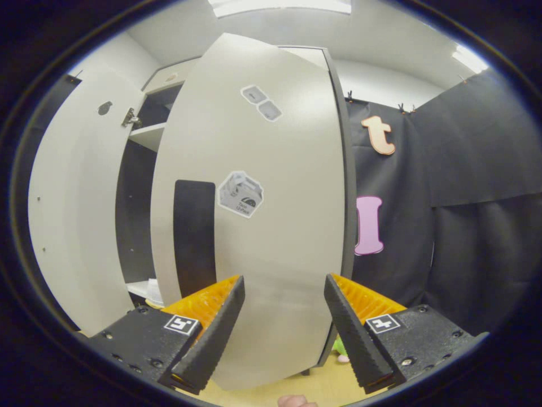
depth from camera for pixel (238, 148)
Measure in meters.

It's about 0.240 m away.

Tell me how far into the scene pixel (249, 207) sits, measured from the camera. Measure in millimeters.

I'd estimate 237 mm.

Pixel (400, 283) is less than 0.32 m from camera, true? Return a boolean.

False

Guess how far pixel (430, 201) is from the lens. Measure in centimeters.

68.9 cm from the camera.

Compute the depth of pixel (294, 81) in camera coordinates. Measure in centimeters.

Looks like 26.6 cm.

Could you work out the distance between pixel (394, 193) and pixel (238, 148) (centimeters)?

Close to 82.5 cm.

